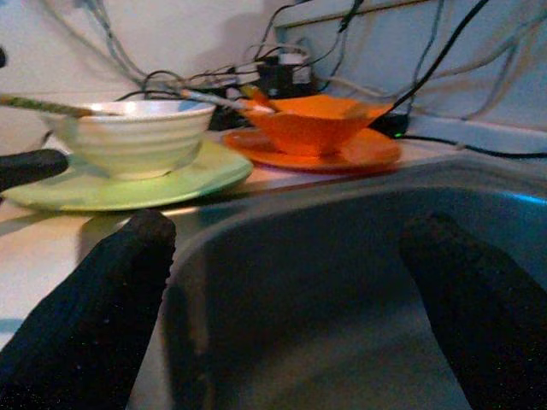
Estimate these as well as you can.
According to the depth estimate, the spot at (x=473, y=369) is 7.1 cm from the camera.
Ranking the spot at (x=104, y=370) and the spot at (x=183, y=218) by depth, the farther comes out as the spot at (x=183, y=218).
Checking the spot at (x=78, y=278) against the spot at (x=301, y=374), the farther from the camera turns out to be the spot at (x=301, y=374).
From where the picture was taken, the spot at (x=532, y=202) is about 31.0 cm away.
